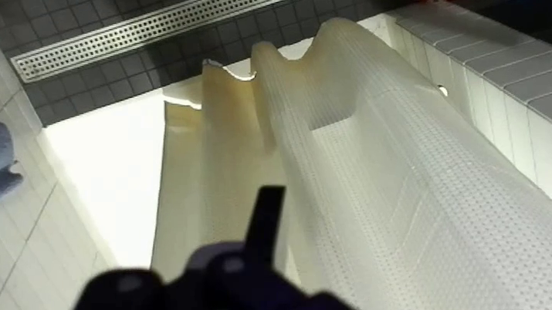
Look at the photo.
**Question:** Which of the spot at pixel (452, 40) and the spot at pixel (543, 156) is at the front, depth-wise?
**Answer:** The spot at pixel (543, 156).

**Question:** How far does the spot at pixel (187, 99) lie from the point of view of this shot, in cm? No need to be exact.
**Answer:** 150 centimeters.

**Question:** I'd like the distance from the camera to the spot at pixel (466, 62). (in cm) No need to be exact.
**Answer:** 101 centimeters.

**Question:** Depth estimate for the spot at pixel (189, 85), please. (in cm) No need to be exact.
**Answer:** 148 centimeters.

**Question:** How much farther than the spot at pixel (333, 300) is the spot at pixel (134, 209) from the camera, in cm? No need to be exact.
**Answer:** 149 centimeters.

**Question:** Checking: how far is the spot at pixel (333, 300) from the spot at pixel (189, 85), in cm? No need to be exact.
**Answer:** 142 centimeters.

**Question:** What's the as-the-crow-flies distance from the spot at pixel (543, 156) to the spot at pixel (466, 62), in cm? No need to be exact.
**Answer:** 29 centimeters.

